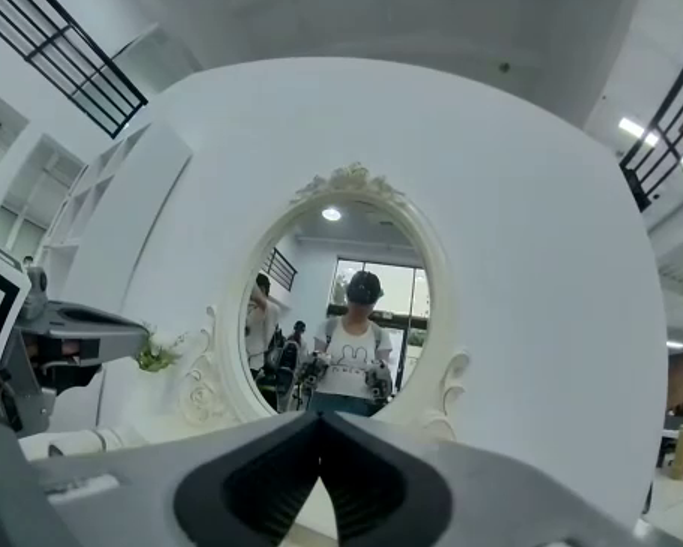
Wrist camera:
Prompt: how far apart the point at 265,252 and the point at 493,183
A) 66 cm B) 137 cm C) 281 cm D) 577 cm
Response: A)

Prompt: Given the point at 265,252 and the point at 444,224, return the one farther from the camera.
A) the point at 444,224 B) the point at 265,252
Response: B)

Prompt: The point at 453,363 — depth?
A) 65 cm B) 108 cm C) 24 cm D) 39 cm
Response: D)

